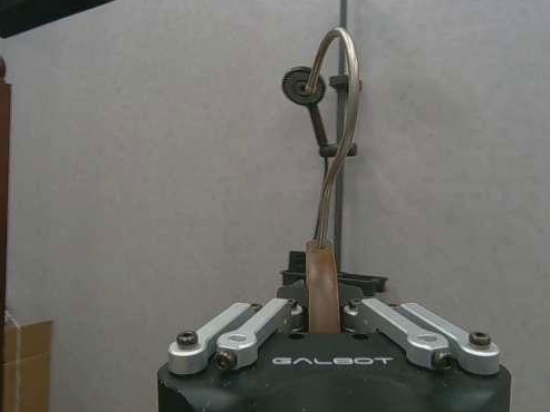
**Question:** Checking: how far is point [63, 40] from my camera right now in centimetres? Answer in a sentence.
**Answer:** Point [63, 40] sits 212 cm from the camera.

**Question:** Give me the range from the camera to point [21, 238]. Use centimetres. Answer in a sentence.
**Answer:** From the lens, point [21, 238] is about 227 cm away.

**Question:** Which has more distance from the camera: point [75, 114] or point [512, 321]? Answer in a sentence.
**Answer:** In terms of distance to the camera, between point [512, 321] and point [75, 114] the larger belongs to point [75, 114].

**Question:** what is distance of point [398, 287] to the camera
Use centimetres. Answer in a sentence.
**Answer:** In this image, the depth of point [398, 287] is roughly 119 cm.

**Question:** How far off is point [264, 86] from point [63, 40] in centimetres? Answer in a sentence.
**Answer:** As the crow flies, point [63, 40] to point [264, 86] is 126 cm.

**Question:** Quick one: depth of point [264, 86] in centimetres? Answer in a sentence.
**Answer:** Point [264, 86] is at a depth of 145 cm.

**Question:** distance camera point [230, 277]
Use centimetres. Answer in a sentence.
**Answer:** The image puts point [230, 277] at a depth of 152 cm.

**Question:** How far is point [398, 287] away from point [230, 277] in centimetres? Answer in a sentence.
**Answer:** distance from point [398, 287] to point [230, 277] is roughly 59 cm

